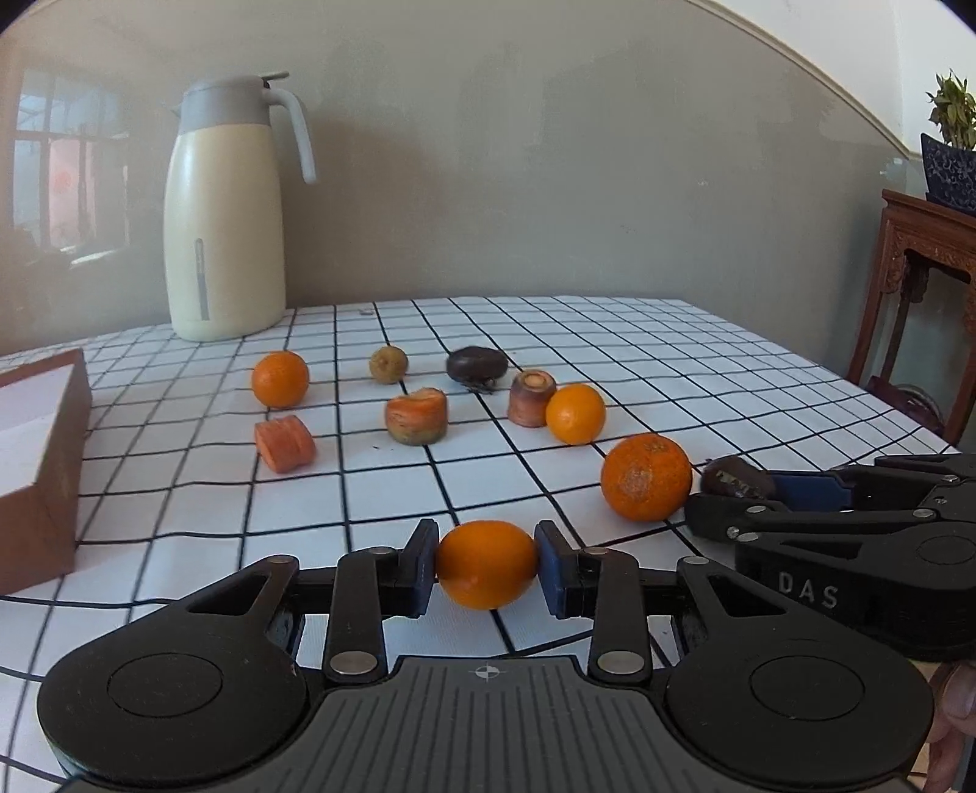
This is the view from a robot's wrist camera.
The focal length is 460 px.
Suppose someone at the camera is told the small brown fruit at (x=388, y=365) is leftward of the cream thermos jug. Were they told the truth?
no

If an editor dragged the two together until they overlapped, respecting occlusion by depth, which of the small orange at (x=487, y=565) or the small brown fruit at (x=388, y=365) would get covered?
the small brown fruit

In standard pixel coordinates, does the small orange at (x=487, y=565) have a smaller x-coordinate than the cream thermos jug?
no

Turned a quarter turn counterclockwise, would the large orange at (x=645, y=477) sit above the small orange at (x=487, y=565) in the picture?
yes

Going from the bottom of the image toward the top, which do you get to later: the small brown fruit at (x=388, y=365) or the cream thermos jug?
the cream thermos jug

Consider two claims. First: the large orange at (x=645, y=477) is farther from the lens than the cream thermos jug. Second: the cream thermos jug is farther from the lens than the large orange at (x=645, y=477). Which one is wrong, the second claim or the first claim?
the first claim

